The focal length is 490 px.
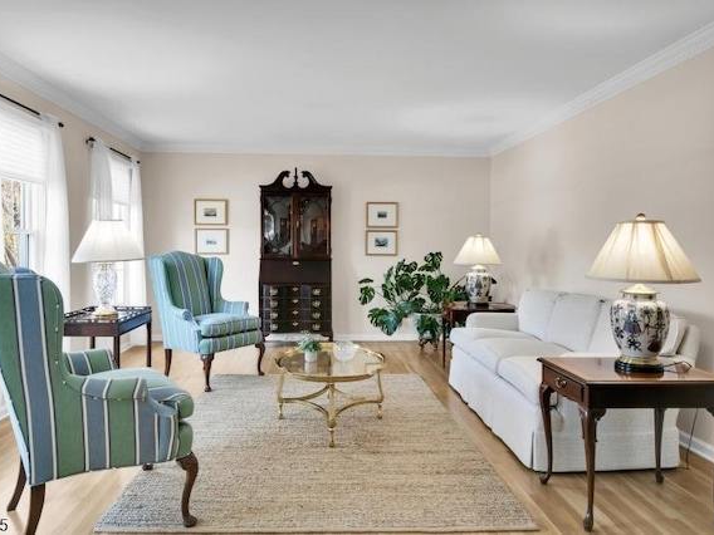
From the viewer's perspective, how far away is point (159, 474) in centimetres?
262

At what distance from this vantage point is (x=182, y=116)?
4.84 metres

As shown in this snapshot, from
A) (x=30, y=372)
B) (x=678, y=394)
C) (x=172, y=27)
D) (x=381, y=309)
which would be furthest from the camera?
(x=381, y=309)

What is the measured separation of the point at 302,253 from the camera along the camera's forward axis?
6.01m

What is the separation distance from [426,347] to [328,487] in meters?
3.78

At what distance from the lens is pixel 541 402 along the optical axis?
104 inches

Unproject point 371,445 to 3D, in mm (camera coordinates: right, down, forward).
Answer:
(88, 1103, 3064)

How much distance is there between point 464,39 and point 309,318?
3745 mm

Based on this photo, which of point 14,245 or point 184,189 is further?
point 184,189

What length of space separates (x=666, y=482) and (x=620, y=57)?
2.66 m

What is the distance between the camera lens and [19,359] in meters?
1.87

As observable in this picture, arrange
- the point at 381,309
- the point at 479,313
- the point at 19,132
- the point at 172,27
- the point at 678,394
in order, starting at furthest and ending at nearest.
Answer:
the point at 381,309 → the point at 479,313 → the point at 19,132 → the point at 172,27 → the point at 678,394

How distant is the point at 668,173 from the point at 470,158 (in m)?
3.38

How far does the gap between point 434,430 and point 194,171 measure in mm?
4547

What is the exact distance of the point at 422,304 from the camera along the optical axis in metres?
5.75

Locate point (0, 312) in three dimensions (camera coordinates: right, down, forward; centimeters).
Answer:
(-135, 17, 183)

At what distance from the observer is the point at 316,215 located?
19.9 feet

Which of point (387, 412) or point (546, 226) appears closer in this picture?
point (387, 412)

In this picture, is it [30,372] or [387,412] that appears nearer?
[30,372]

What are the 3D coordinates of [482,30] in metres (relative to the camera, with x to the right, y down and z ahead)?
(0.74, -1.41, 2.95)

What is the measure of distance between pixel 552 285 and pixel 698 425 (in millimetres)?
1950

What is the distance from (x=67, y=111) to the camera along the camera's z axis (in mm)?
4315

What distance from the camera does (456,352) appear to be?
4.28 metres
